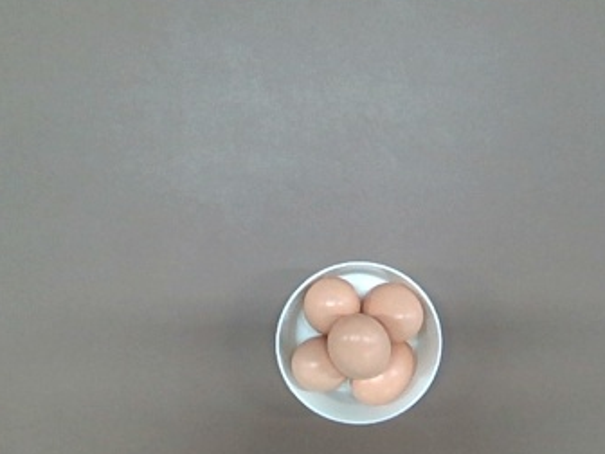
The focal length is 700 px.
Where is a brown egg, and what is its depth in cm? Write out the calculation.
Location: (380, 390)
Opposite edges: (362, 401), (414, 354)
Size in pixels = √((414 - 362)² + (401 - 354)²) = 70 px
Real size ≈ 5.1 cm
Depth = focal length · real size / size in pixels = 700 · 5.1 / 70 = 51.0 cm
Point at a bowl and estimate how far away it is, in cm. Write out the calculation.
Location: (337, 404)
Opposite edges: (276, 343), (442, 343)
Size in pixels = 442 - 276 = 166 px
Real size ≈ 12.1 cm
Depth = focal length · real size / size in pixels = 700 · 12.1 / 166 = 51.0 cm
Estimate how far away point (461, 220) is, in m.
0.533
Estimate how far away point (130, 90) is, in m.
0.520
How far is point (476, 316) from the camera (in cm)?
54.6
